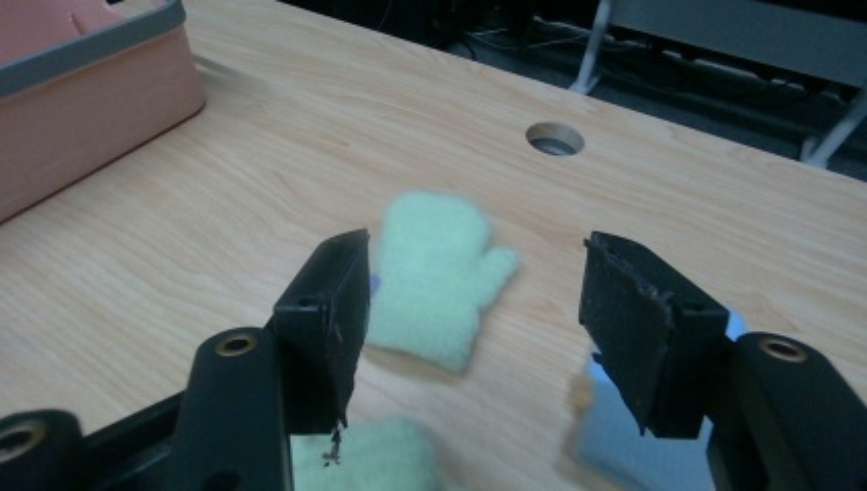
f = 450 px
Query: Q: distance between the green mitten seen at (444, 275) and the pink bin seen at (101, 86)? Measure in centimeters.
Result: 27.2 centimeters.
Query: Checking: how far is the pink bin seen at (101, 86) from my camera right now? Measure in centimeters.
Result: 30.4 centimeters.
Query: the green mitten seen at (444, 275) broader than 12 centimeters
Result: No.
